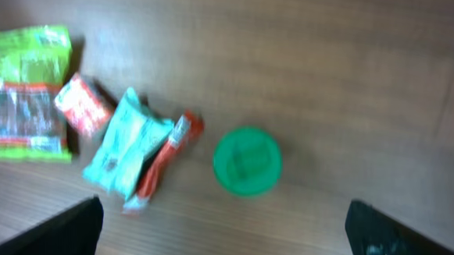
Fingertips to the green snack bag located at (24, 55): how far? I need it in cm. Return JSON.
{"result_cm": 37.5}
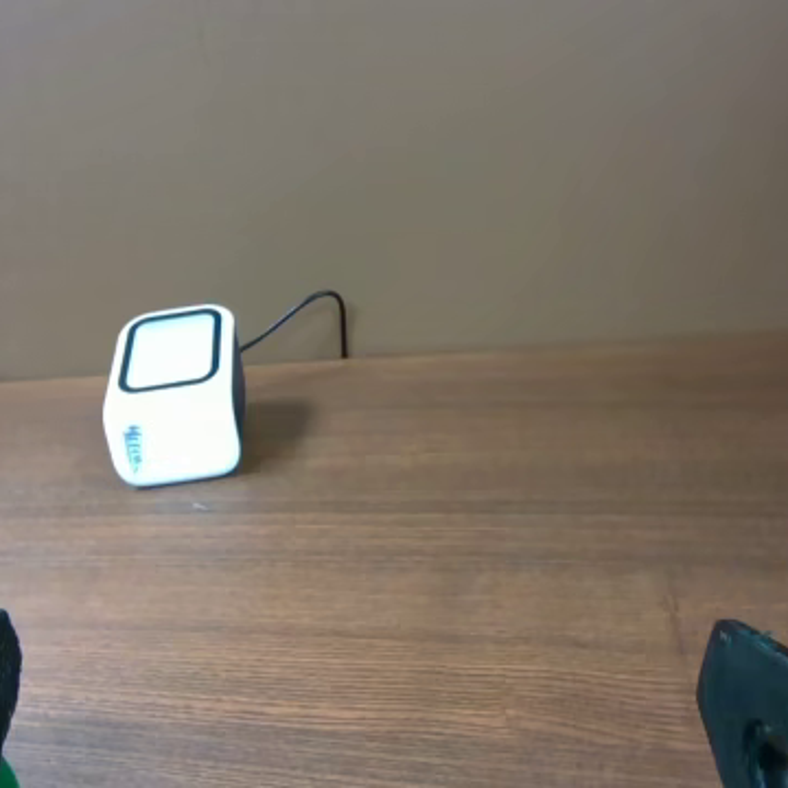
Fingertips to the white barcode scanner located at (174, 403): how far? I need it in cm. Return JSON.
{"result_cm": 40.0}
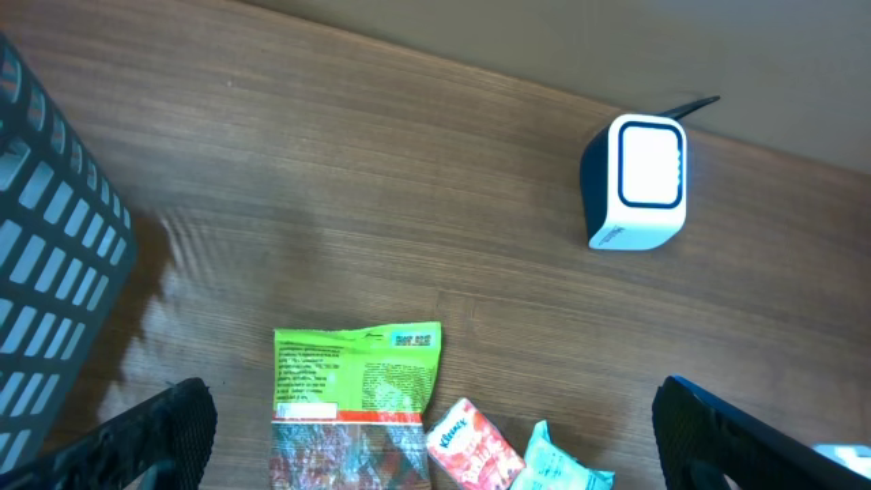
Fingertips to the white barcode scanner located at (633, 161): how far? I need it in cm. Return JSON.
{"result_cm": 40.3}
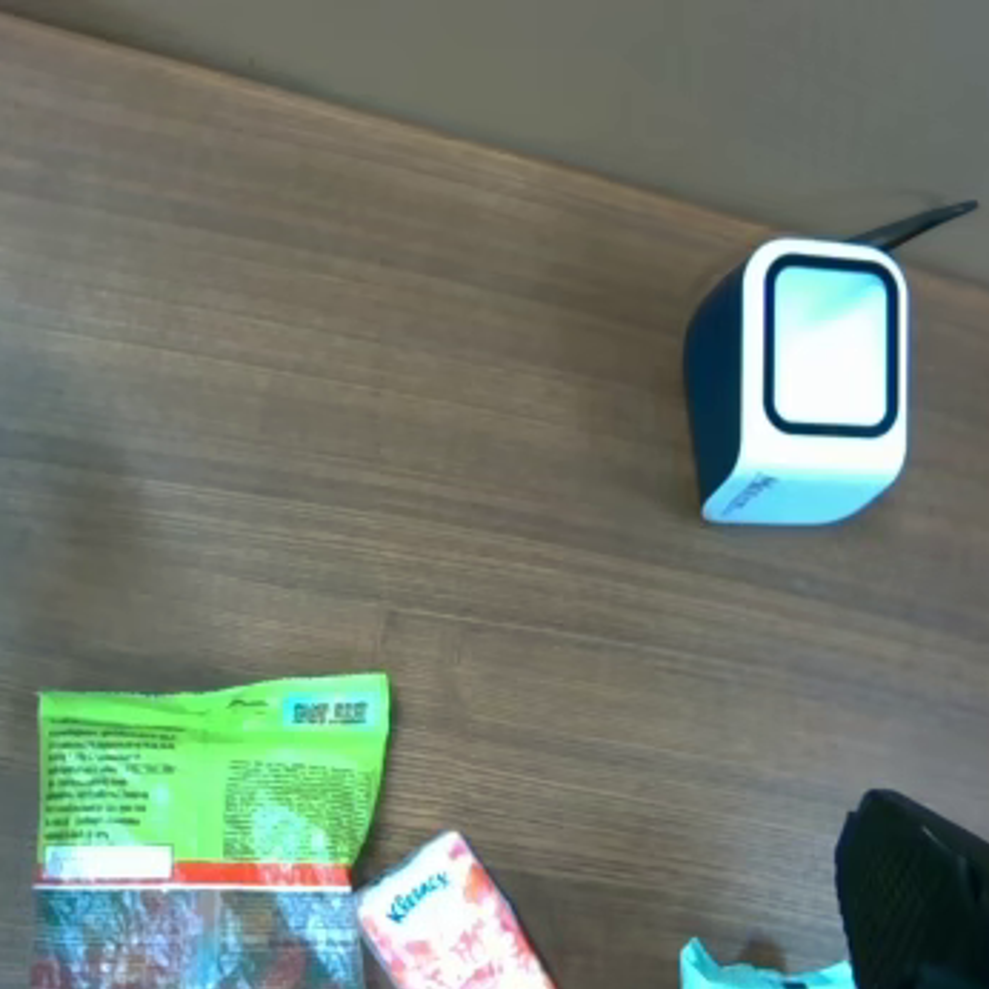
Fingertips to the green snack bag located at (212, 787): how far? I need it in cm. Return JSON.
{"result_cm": 28.5}
